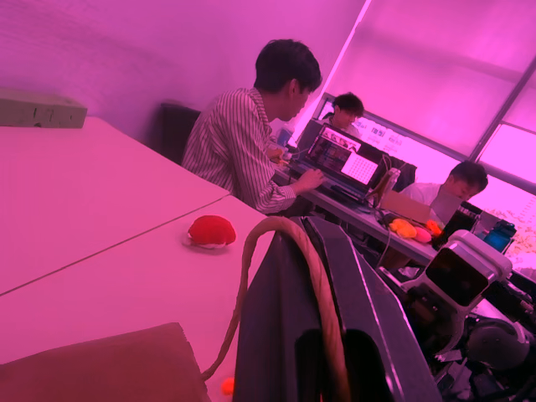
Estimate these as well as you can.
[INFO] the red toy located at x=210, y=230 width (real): 5 centimeters
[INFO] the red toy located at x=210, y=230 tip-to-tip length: 7 centimeters
